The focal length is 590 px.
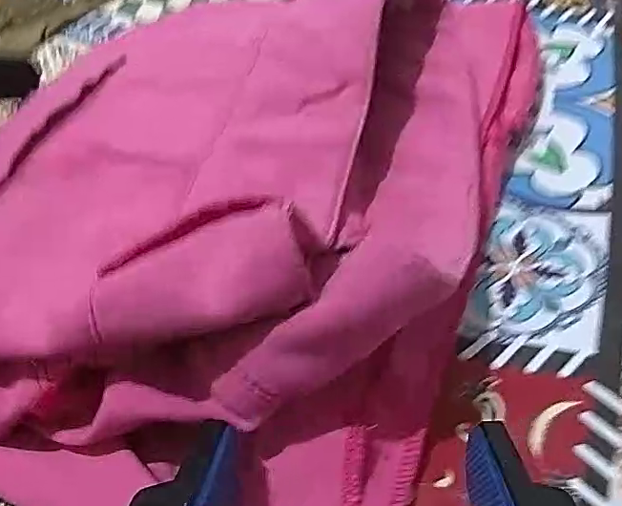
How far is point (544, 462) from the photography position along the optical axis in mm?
139

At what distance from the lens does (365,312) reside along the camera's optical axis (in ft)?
0.39

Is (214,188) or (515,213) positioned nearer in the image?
(214,188)

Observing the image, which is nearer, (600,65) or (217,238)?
(217,238)

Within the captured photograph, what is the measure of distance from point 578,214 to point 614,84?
83mm

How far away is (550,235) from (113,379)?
0.500 ft

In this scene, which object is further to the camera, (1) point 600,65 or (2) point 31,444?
(1) point 600,65

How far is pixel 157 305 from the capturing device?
115 mm

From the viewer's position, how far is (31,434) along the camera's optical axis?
0.13 meters

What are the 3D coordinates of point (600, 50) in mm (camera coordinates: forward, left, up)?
(252, -139, 102)

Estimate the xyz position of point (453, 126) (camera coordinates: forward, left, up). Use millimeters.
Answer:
(200, -49, 45)

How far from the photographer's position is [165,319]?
0.377 ft

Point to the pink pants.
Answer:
(194,197)

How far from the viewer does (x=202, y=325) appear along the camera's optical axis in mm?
115

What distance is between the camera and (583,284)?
0.18 metres

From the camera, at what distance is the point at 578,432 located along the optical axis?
0.469ft

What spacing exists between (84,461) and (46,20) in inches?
18.77

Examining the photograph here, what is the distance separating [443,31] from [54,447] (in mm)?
216
